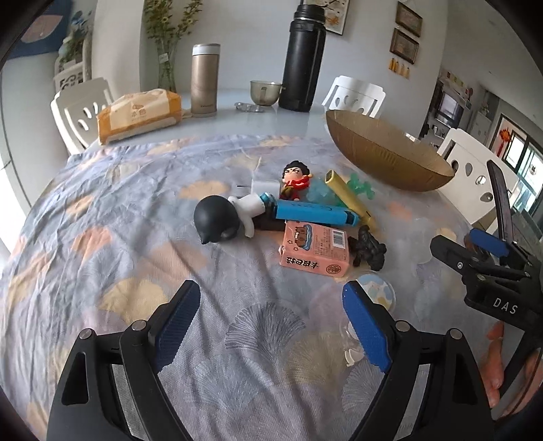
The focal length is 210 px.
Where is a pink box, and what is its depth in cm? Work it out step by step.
Location: (315, 248)
Edges: (283, 241), (349, 255)
Span in the image = sqrt((349 - 283)^2 + (255 - 241)^2) = 67 px
Actual span ≈ 5.5 cm
Distance from the camera = focal length * actual span / span in the image = 210 * 5.5 / 67 = 17.2 cm
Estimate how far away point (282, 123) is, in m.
0.461
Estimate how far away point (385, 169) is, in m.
0.247
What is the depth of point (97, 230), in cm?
16.2
